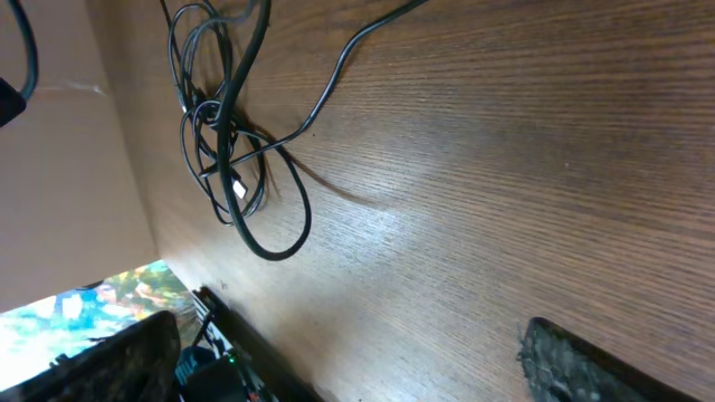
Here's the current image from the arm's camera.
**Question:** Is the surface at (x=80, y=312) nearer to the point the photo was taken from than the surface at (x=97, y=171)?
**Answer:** no

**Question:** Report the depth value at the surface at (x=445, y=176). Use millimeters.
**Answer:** about 171 mm

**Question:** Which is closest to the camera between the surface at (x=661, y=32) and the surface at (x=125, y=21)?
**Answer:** the surface at (x=661, y=32)

